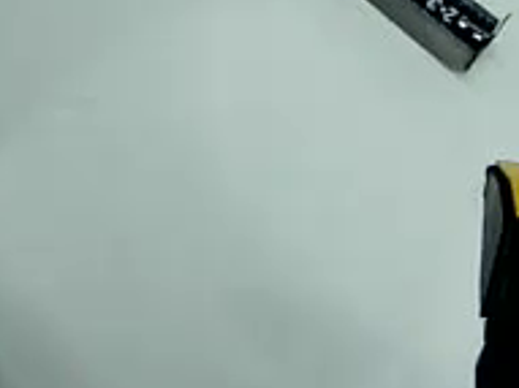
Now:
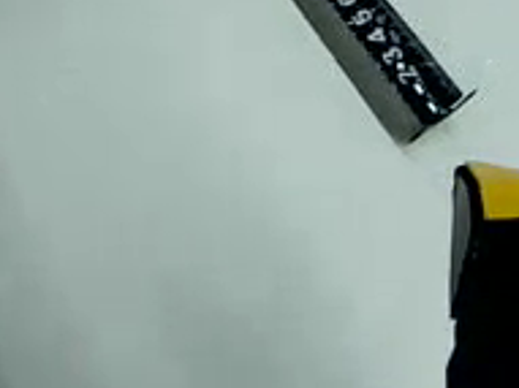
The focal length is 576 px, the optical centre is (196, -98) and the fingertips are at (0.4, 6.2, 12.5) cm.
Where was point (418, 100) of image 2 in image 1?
[465, 32]
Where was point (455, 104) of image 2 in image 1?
[495, 29]
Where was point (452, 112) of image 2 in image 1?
[494, 36]
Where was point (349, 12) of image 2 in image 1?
out of view
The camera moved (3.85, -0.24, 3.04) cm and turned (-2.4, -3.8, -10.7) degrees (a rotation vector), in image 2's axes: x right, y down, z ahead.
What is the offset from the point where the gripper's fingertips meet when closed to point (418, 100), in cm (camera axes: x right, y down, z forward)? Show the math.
Same point in image 1: (465, 32)
Lens distortion: too large to triangulate
Depth by eye ≈ 19.0 cm
Right of the camera ≈ 8.1 cm
Down from the camera ≈ 7.2 cm
Offset = (right, down, depth) - fingertips = (8.1, 7.2, 19.0) - (0.4, 6.2, 12.5) = (7.7, 1.0, 6.5) cm
Would the fingertips close on that exact spot? no
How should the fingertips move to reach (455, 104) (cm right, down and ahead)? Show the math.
Same point in image 1: (495, 29)
Lens distortion: too large to triangulate
Depth by eye ≈ 18.8 cm
Right of the camera ≈ 9.6 cm
Down from the camera ≈ 7.5 cm
Offset = (right, down, depth) - fingertips = (9.6, 7.5, 18.8) - (0.4, 6.2, 12.5) = (9.2, 1.3, 6.3) cm
Would the fingertips close on that exact spot? no
